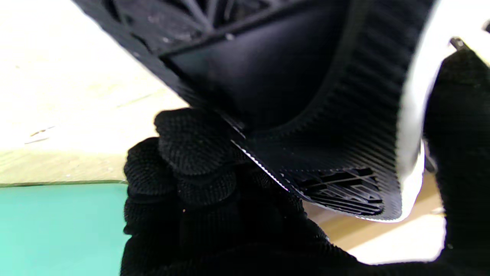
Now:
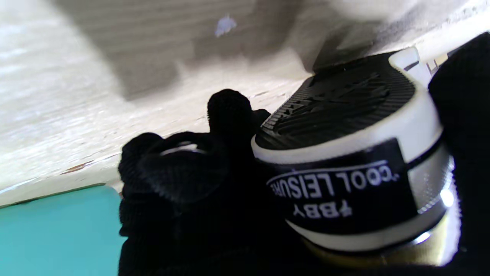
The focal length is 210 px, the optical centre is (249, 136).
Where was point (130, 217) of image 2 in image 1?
on the gripper
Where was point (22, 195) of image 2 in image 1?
[8, 173]
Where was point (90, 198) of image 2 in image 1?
[99, 194]
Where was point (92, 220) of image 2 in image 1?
[93, 217]
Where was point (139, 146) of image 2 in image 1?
on the gripper
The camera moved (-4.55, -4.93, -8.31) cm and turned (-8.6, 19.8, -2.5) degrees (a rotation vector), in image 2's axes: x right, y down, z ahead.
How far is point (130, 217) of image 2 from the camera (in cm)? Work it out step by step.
Match in image 1: it moves with the camera, so can't triangulate
Depth by eye ≈ 8.6 cm
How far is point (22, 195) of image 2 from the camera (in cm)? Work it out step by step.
Match in image 1: (8, 173)
Lens distortion: too large to triangulate
Depth by eye ≈ 17.4 cm
